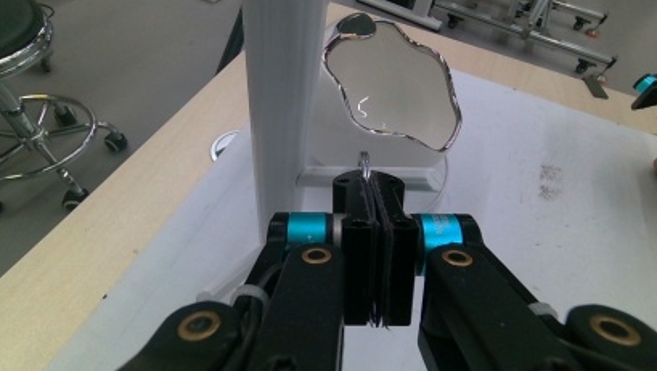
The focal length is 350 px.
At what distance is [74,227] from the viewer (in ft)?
0.862

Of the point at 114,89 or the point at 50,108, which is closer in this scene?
the point at 50,108

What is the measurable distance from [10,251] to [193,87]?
0.741 m

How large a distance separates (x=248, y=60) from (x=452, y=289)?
0.073 metres

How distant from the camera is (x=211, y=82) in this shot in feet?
1.266

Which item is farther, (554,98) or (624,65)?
(624,65)

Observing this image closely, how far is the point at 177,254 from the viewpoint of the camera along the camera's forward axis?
0.797 ft

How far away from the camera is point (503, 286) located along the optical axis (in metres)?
0.062

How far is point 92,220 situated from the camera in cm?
26.8

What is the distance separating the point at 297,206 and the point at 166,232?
6.37 inches

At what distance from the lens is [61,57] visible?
1.314 metres

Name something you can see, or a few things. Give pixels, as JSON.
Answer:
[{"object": "small metal ring", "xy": [363, 161]}]

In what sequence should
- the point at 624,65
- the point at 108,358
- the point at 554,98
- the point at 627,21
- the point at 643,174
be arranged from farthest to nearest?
the point at 627,21
the point at 624,65
the point at 554,98
the point at 643,174
the point at 108,358

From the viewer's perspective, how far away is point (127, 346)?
205 millimetres

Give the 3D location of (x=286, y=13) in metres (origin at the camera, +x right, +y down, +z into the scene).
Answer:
(-0.010, -0.040, 0.080)

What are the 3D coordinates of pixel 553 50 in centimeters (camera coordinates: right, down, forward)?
(117.2, -70.4, 179.3)

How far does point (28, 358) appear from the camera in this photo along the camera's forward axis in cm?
20.5

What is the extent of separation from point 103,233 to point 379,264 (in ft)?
0.836
